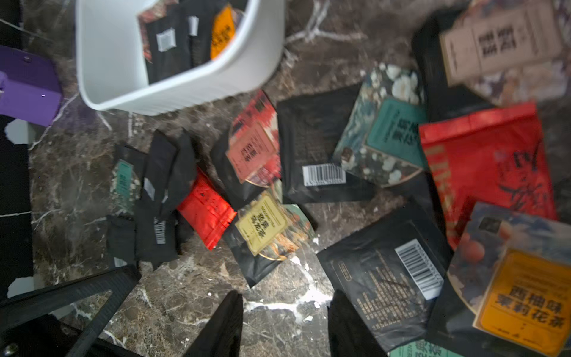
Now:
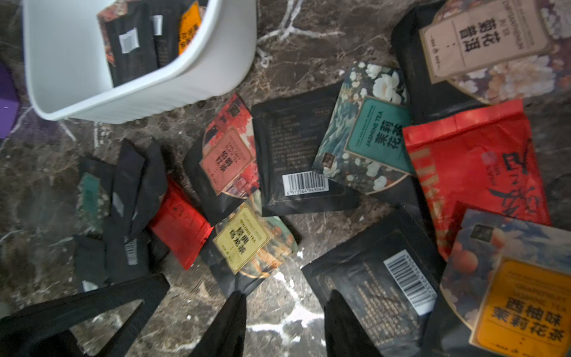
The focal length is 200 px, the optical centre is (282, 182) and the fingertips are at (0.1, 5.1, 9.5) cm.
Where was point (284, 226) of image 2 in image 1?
[302, 214]
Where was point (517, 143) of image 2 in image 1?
[528, 143]
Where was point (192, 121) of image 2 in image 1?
[220, 115]
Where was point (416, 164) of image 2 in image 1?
[430, 159]
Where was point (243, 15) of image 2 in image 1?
[274, 18]
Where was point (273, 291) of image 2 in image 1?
[289, 273]
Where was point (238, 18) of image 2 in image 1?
[270, 21]
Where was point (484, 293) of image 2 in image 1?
[489, 281]
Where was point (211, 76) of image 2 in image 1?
[243, 74]
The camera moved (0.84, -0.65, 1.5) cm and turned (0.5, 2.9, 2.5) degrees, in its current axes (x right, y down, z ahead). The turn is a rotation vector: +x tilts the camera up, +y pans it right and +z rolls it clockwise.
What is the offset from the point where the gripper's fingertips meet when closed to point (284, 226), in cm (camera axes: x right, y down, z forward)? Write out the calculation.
In image 1: (302, 214)
Lens distortion: small, but non-square pixels can throw off triangulation
Depth ≈ 16.8 cm
Right of the camera ≈ 0.2 cm
Down from the camera ≈ 3.4 cm
Offset = (right, down, depth) − fingertips = (0.2, 3.4, 16.8) − (0.1, 5.1, 9.5) = (0.1, -1.7, 7.3) cm
If I closed now, would that point be between the fingertips? no
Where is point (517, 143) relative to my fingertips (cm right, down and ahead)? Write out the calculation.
In image 1: (528, 143)
Lens distortion: small
Without the rotation = (528, 143) rotated by (-0.5, -2.9, -2.5) degrees = (502, 137)
Disparity in x = 502 − 517 = -15 px
Pixels from centre = 502 − 282 = 220 px
Depth = (focal length × move right − pixels from centre × move ahead) / disparity = (200 × 0.84 − 220 × 1.5) / (-15) = (168 − 330) / (-15) = -162 / (-15) = 10.8 cm
Right of the camera ≈ 12.8 cm
Down from the camera ≈ -2.0 cm
Offset = (right, down, depth) − fingertips = (12.8, -2.0, 10.8) − (0.1, 5.1, 9.5) = (12.7, -7.1, 1.3) cm
If I closed now, would that point be between the fingertips? no
